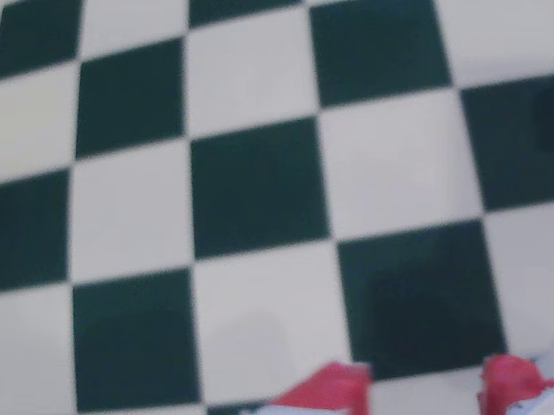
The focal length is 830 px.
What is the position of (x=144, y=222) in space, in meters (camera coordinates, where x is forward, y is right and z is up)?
(0.218, -0.036, -0.004)

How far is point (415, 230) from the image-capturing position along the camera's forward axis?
198 mm

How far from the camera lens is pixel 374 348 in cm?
18.9

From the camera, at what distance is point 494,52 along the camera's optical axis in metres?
0.212

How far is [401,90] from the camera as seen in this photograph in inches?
8.45

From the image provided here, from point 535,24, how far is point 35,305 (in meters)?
0.159

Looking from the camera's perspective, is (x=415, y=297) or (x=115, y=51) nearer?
(x=415, y=297)

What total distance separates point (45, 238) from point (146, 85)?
0.176 feet

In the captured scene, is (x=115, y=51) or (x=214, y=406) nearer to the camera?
(x=214, y=406)

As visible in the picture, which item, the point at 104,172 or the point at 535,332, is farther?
the point at 104,172

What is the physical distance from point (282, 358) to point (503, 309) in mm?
53

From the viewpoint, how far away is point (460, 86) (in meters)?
0.211

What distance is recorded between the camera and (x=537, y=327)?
18.1 cm

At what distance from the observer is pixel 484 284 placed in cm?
18.8

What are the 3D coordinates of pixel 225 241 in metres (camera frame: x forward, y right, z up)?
(0.210, -0.013, -0.009)

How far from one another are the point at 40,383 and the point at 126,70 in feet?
0.317

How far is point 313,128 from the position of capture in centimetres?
21.7

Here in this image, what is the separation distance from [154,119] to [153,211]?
0.029 metres

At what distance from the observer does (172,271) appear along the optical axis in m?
0.210

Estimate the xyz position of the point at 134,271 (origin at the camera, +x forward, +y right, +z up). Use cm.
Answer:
(21.3, -3.8, -1.7)
